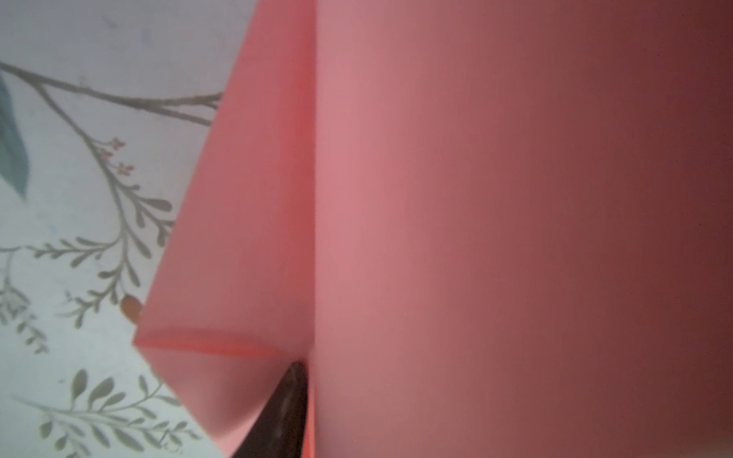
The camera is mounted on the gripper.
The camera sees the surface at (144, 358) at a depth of 10 centimetres.
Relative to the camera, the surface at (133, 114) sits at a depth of 7 centimetres.
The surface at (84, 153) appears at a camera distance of 7 centimetres.
